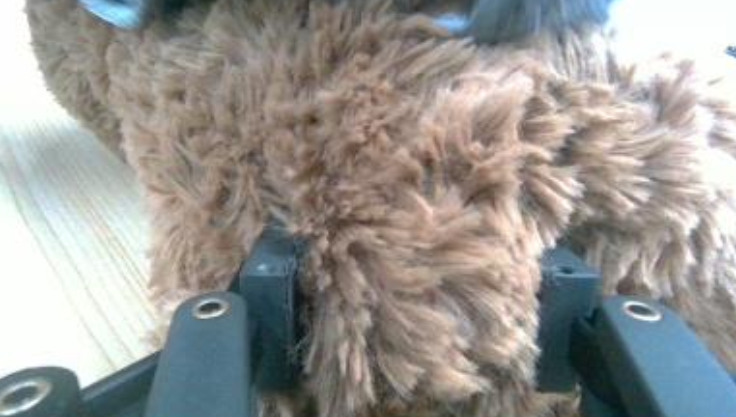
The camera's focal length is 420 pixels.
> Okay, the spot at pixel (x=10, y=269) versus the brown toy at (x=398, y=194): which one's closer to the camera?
The brown toy at (x=398, y=194).
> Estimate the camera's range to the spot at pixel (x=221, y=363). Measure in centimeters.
5.6 cm.
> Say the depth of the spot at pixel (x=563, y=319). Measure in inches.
2.8 in.
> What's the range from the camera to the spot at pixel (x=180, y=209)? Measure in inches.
3.5 in.
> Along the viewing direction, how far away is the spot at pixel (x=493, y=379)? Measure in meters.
0.072 m.
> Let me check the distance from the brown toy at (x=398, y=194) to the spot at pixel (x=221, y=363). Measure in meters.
0.039 m.
